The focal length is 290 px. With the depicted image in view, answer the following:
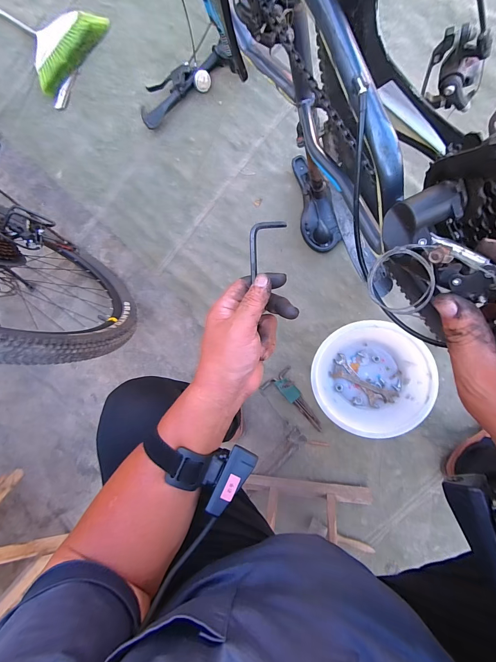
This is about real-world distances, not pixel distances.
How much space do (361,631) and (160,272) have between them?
821mm

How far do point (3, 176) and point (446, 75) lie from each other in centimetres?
119.8

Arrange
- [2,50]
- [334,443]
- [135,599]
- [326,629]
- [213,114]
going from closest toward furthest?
[326,629] → [135,599] → [334,443] → [213,114] → [2,50]

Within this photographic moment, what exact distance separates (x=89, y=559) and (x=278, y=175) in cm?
84.6

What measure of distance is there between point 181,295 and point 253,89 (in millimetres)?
592

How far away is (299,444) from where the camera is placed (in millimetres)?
741

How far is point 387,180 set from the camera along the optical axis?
22.4 centimetres

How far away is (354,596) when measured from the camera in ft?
0.848

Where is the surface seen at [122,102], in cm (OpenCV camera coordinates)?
(-37.9, -68.8, 87.2)

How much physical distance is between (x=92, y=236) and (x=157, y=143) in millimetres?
339

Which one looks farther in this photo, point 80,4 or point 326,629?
point 80,4

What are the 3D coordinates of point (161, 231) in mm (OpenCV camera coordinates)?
(-254, -291, 849)

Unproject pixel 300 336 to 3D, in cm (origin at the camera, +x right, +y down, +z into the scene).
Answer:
(13.6, 1.4, 75.5)

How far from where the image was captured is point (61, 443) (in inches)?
35.96

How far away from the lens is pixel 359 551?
699 mm

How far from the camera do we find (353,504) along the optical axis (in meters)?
0.713

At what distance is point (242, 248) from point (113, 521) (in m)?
0.675

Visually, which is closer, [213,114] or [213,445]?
[213,445]

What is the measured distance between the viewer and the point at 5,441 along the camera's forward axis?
39.09 inches

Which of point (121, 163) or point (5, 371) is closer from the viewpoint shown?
point (121, 163)

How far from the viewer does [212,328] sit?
284mm

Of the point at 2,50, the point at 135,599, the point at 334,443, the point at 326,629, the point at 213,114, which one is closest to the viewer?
the point at 326,629

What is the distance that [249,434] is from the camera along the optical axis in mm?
774
